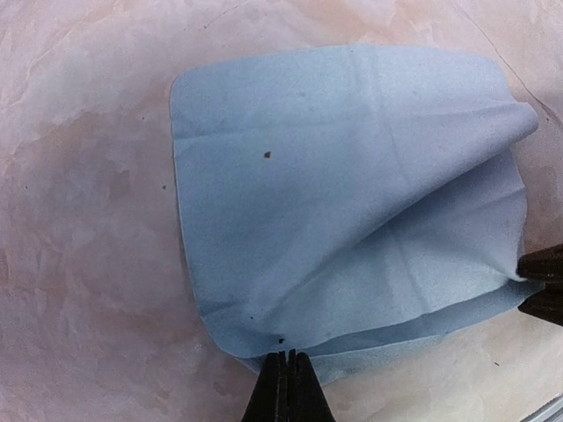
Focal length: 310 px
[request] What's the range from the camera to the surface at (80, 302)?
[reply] The surface at (80, 302) sits about 9.8 cm away.
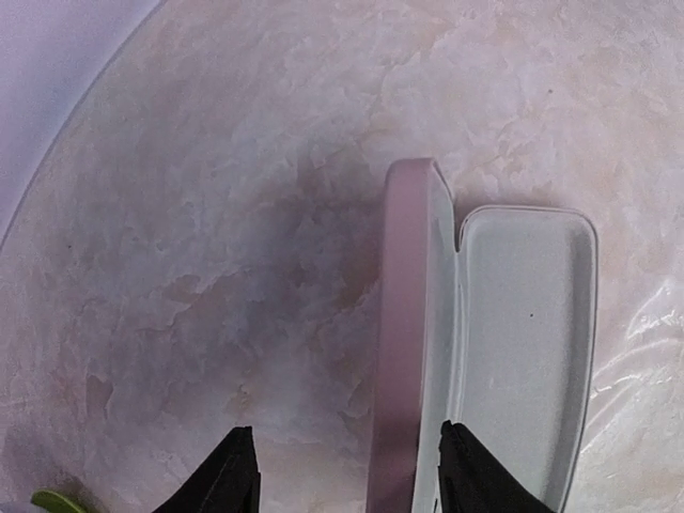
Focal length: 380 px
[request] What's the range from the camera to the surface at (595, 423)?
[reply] The surface at (595, 423) sits about 15.1 cm away.
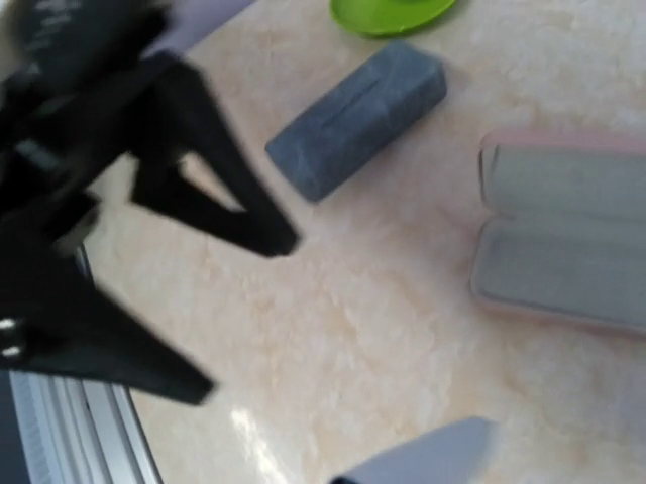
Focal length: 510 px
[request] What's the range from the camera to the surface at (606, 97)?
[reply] The surface at (606, 97) sits about 37.9 cm away.
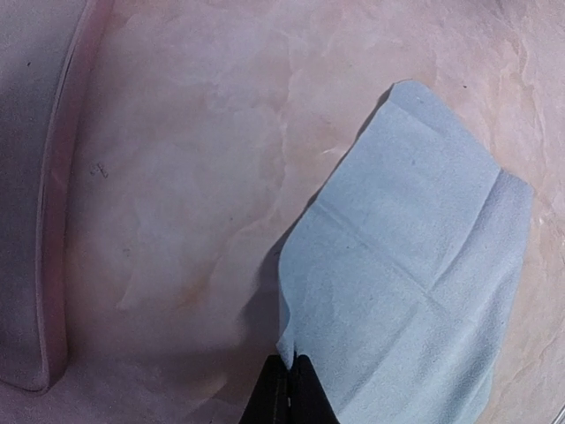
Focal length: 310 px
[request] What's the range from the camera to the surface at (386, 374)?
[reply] The surface at (386, 374) sits about 10.1 cm away.
